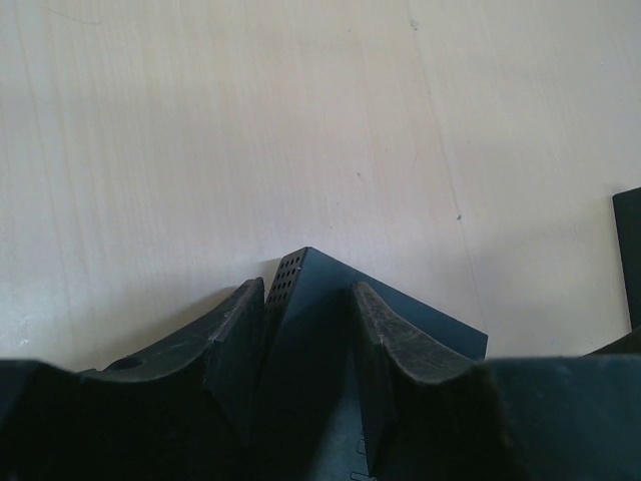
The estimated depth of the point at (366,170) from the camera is 19.5 cm.
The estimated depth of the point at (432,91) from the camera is 23.2 cm.
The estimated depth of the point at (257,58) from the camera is 17.8 cm.
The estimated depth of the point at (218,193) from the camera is 15.7 cm.
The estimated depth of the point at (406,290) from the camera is 19.2 cm.
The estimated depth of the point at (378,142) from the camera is 20.3 cm.
